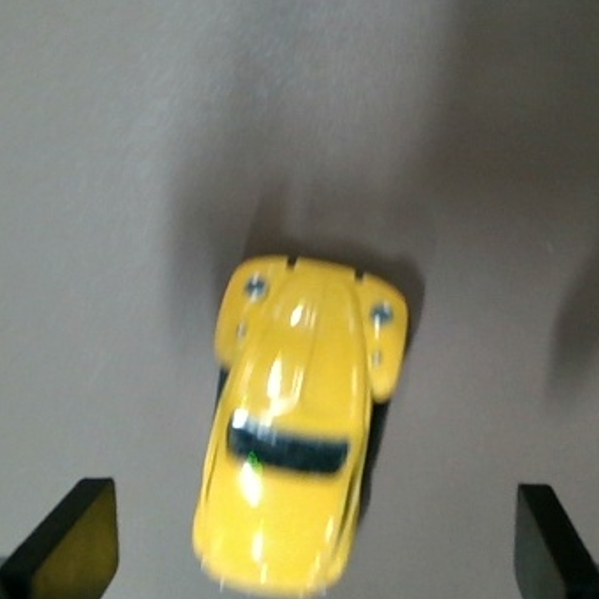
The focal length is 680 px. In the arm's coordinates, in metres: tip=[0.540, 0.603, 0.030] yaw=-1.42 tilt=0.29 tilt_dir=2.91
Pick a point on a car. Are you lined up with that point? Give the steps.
Car: at (289, 423)
Going straight down, the gripper lands at: (322, 497)
Error right in the picture ≈ -0.007 m
Error up in the picture ≈ 0.020 m
Picture right, in the arm's axes = (cos(yaw), sin(yaw)) = (cos(-1.42), sin(-1.42)) = (0.150, -0.989)
Picture up, in the arm's axes = (-sin(yaw), cos(yaw)) = (0.989, 0.150)
Move = error right × picture right + error up × picture up = -0.007 × (0.150, -0.989) + 0.020 × (0.989, 0.150) = (0.019, 0.010) m
Goal = tip + move = (0.540, 0.603) + (0.019, 0.010) = (0.559, 0.613) m
Length of the move = √(0.019² + 0.010²) = 0.021 m
Lined up (within 0.02 m)? 0.021 ≥ 0.02, so no
